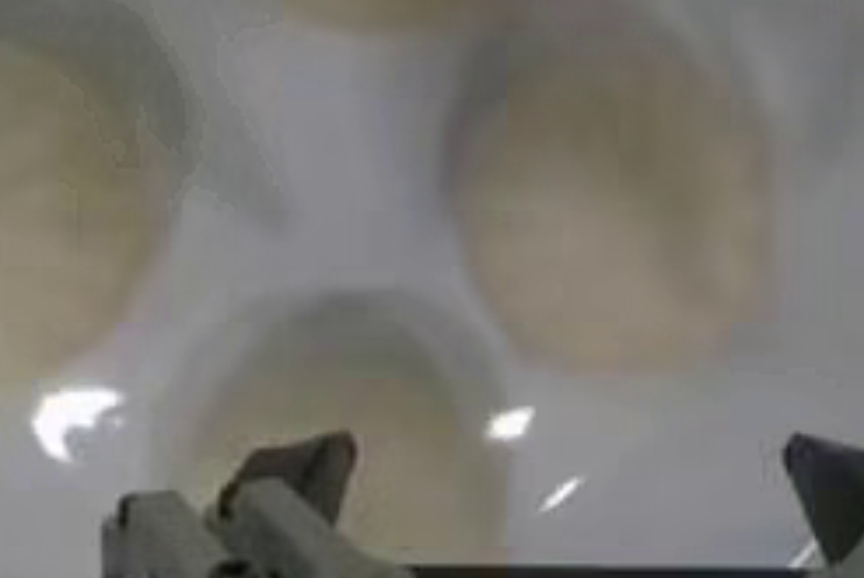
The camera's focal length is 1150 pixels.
Question: What's the distance from my viewpoint to the baozi seen at <596, 194>? Round it.
Answer: 31 cm

Question: Does the baozi seen at <596, 194> measure less than 20 cm from side to side?
Answer: Yes

